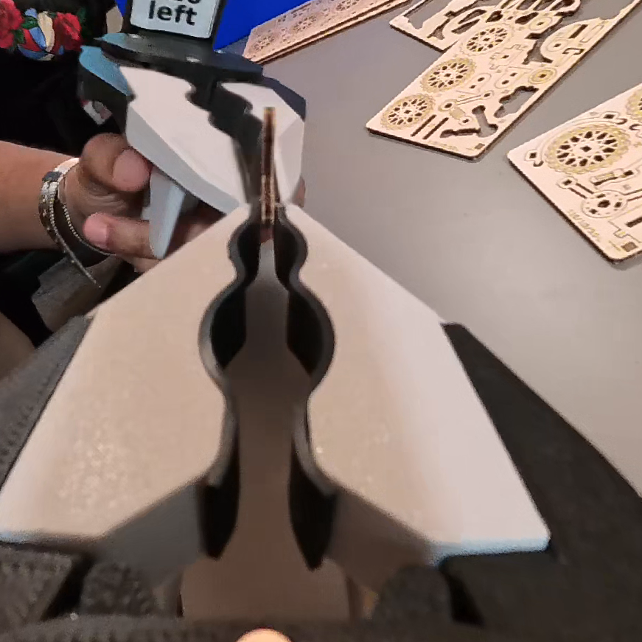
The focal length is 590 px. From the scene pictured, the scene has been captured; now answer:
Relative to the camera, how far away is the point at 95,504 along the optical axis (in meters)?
0.068

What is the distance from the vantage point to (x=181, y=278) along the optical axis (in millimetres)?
102

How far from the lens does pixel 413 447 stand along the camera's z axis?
0.254ft

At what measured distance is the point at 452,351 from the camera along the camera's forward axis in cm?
9.2

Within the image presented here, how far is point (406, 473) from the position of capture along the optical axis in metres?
0.074

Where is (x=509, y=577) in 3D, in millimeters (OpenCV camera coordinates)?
(19, 25, 66)

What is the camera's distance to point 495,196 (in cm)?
28.3

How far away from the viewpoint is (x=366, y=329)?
0.312 ft

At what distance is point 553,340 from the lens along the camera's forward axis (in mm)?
225

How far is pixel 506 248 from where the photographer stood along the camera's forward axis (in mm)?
261

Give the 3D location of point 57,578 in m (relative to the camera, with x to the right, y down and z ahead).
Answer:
(-0.027, 0.026, 0.061)
